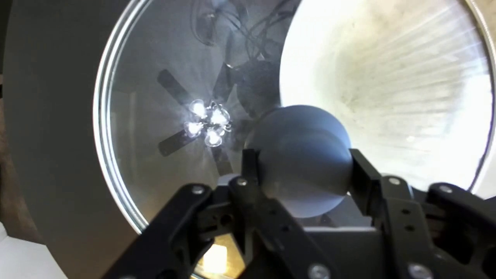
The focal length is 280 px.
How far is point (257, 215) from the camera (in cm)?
9.5
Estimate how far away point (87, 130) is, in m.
0.410
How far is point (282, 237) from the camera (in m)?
0.084
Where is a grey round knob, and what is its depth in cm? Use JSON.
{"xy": [304, 174], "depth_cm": 14.7}
